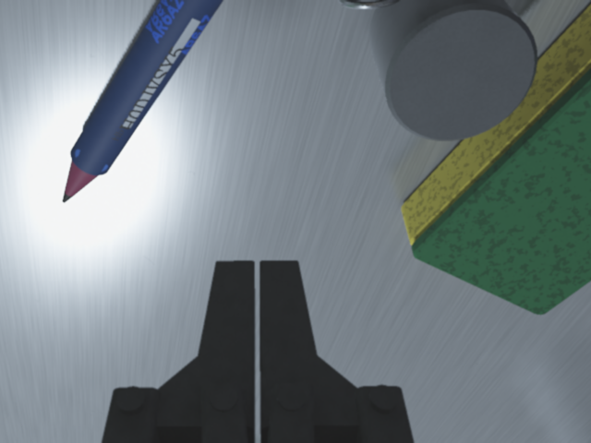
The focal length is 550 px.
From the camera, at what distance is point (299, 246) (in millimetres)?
253

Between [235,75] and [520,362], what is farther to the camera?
[520,362]

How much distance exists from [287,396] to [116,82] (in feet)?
0.443

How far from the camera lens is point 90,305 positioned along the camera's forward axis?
0.908ft

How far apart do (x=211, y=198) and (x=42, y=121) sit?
7.3 centimetres

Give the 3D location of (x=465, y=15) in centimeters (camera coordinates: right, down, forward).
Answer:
(4.4, -5.4, 14.8)

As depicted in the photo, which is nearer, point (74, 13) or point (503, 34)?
point (503, 34)

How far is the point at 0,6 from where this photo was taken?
7.07 inches

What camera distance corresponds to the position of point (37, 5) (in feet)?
0.590

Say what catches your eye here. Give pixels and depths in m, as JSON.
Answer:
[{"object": "sponge", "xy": [551, 171], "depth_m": 0.191}, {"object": "cylinder", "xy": [452, 65], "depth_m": 0.157}, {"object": "marker", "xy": [136, 88], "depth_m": 0.183}]

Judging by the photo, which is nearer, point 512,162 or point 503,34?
point 503,34

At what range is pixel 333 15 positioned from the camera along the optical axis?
18.6cm

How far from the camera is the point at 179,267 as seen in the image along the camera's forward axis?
0.260 m

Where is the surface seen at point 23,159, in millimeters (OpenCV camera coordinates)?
(-111, -25, 219)

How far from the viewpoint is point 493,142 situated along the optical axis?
0.655 ft

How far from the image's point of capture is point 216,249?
25.3 centimetres

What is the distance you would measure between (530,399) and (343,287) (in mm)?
150

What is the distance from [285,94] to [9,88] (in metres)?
0.102
